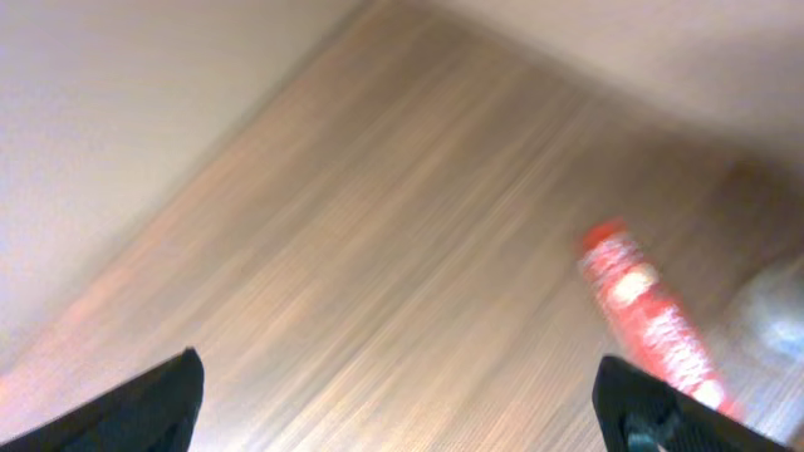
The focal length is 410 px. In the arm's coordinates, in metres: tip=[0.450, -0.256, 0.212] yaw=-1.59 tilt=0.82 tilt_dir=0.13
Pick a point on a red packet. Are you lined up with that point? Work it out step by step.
Red packet: pixel (651, 325)
Where the gripper would land if it went straight down: (443, 383)
Gap right in the picture ≈ 0.146 m
Gap up in the picture ≈ 0.039 m
Picture right, in the arm's axes = (cos(yaw), sin(yaw)) = (cos(-1.59), sin(-1.59)) = (-0.019, -1.000)
Picture up, in the arm's axes = (-sin(yaw), cos(yaw)) = (1.000, -0.019)
Move = gap right * picture right + gap up * picture up = 0.146 * (-0.019, -1.000) + 0.039 * (1.000, -0.019) = (0.036, -0.147) m
Goal = tip + move = (0.450, -0.256) + (0.036, -0.147) = (0.486, -0.403) m
Length of the move = sqrt(0.036^2 + (-0.147)^2) = 0.151 m
Lined up (within 0.02 m)? 0.151 >= 0.02, so no
